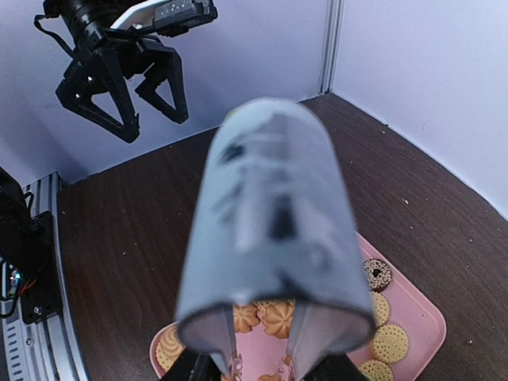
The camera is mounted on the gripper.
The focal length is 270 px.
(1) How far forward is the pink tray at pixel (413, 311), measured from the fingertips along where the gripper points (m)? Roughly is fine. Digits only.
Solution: 0.13
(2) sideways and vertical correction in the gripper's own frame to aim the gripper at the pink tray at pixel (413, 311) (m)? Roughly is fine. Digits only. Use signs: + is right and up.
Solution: [+0.19, -0.17]
